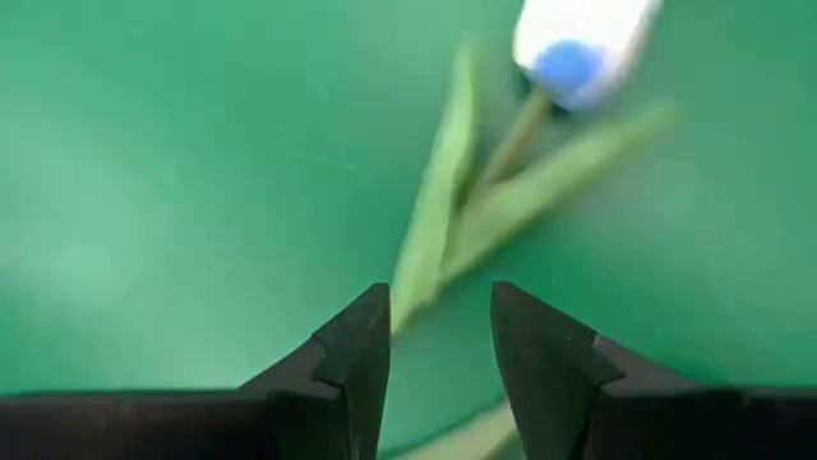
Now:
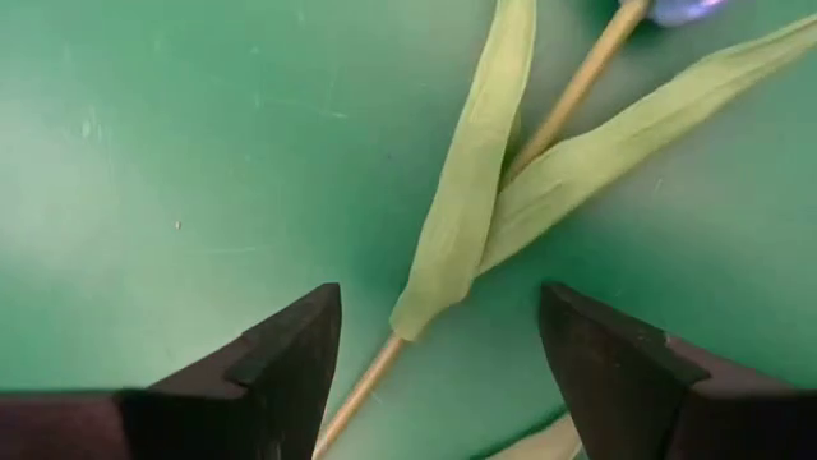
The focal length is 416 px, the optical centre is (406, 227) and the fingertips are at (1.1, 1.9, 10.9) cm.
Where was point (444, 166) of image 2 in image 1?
[417, 201]
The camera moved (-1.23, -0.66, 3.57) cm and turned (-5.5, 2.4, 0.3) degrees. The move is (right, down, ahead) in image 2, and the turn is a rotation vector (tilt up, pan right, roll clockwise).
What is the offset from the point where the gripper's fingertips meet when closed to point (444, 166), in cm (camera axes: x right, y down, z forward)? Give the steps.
Same point in image 1: (417, 201)
Lens distortion: small
With the camera's turn undone = (417, 201) rotated by (5.5, -2.4, -0.3) degrees = (399, 161)
Disparity in x = 399 − 444 = -45 px
Pixels from centre = 399 − 406 = -7 px
Depth = (focal length × move right − pixels from centre × move ahead) ÷ disparity = (416 × (-1.23) − (-7) × 3.57) ÷ (-45) = (-511.68 − (-24.99)) ÷ (-45) = -486.69 ÷ (-45) = 10.8 cm
Right of the camera = (x − centre x) × depth ÷ focal length = (444 − 406) × 10.8 ÷ 416 = 1.0 cm
Down from the camera = (y − centre y) × depth ÷ focal length = (166 − 227) × 10.8 ÷ 416 = -1.6 cm
Offset = (right, down, depth) − fingertips = (1.0, -1.6, 10.8) − (1.1, 1.9, 10.9) = (-0.1, -3.5, -0.1) cm
Between the fingers? no
